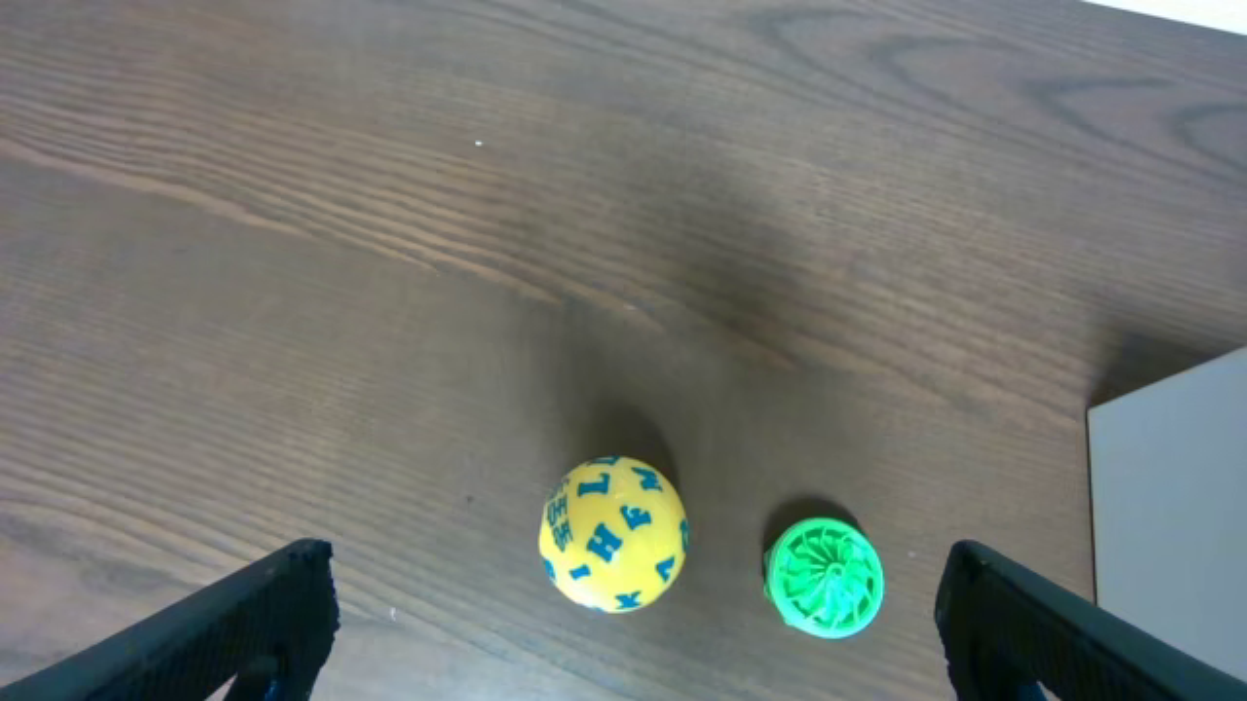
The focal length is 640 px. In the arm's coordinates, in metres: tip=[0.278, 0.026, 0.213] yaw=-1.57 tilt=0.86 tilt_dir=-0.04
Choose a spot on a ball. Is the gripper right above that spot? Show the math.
Ball: at (612, 542)
Spot straight below the gripper: (604, 604)
Offset right in the picture ~ 0.003 m
Offset up in the picture ~ 0.023 m
Picture right, in the arm's axes = (cos(yaw), sin(yaw)) = (cos(-1.57), sin(-1.57)) = (0.001, -1.000)
Picture up, in the arm's axes = (-sin(yaw), cos(yaw)) = (1.000, 0.001)
Move = offset right * picture right + offset up * picture up = 0.003 * (0.001, -1.000) + 0.023 * (1.000, 0.001) = (0.023, -0.003) m
Goal = tip + move = (0.278, 0.026) + (0.023, -0.003) = (0.301, 0.023) m
Distance to move = sqrt(0.023**2 + (-0.003)**2) = 0.023 m
Lined up (within 0.02 m)? 0.023 >= 0.02, so no
